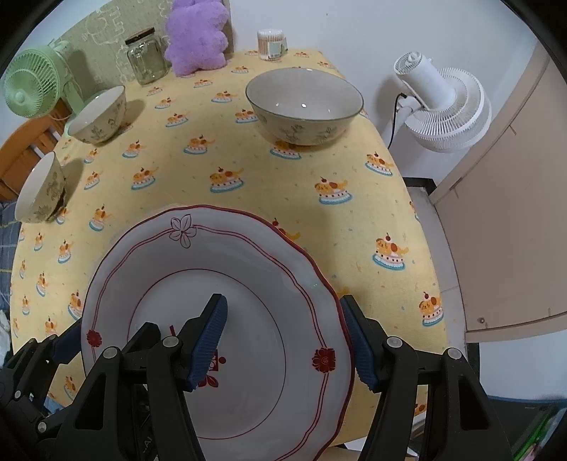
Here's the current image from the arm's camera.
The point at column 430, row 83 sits 306 millimeters from the camera.
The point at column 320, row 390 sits 84 millimeters from the camera.
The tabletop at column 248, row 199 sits 216 millimeters from the camera.
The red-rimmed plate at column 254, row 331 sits 115 millimeters from the camera.
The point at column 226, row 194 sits 218 millimeters from the camera.
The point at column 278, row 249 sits 108 millimeters from the camera.
